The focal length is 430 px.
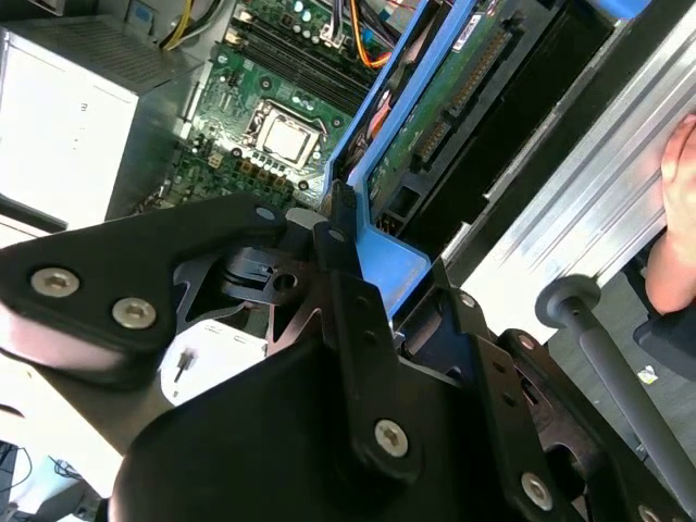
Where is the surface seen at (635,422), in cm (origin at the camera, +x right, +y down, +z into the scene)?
(31.9, 18.2, 47.0)

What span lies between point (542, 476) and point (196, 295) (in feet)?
0.257

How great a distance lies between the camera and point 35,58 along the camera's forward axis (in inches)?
10.14

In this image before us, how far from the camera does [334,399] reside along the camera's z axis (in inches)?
2.86

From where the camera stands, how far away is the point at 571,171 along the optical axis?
0.463 metres

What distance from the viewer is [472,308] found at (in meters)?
0.126

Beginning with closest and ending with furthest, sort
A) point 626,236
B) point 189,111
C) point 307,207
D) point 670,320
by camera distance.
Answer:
point 189,111 < point 307,207 < point 626,236 < point 670,320

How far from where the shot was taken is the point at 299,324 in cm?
10.2

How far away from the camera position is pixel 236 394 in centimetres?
6.9

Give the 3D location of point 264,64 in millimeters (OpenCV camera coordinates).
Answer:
(-73, -173, 385)

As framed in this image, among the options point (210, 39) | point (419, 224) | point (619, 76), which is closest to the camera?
point (419, 224)

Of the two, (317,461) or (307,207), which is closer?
(317,461)

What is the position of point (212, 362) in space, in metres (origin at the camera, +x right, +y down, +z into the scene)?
(-0.188, 0.147, 0.603)

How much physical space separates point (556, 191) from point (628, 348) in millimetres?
1568

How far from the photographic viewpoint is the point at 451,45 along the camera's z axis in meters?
0.138

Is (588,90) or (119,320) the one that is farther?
(588,90)

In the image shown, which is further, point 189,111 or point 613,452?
point 189,111

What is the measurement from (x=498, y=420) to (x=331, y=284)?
43mm

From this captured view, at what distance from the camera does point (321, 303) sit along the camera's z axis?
95 mm

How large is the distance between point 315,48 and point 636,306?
1.666 metres

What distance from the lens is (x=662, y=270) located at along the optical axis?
22.32 inches

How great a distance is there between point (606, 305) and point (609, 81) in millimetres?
1567

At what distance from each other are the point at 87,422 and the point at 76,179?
0.956 ft
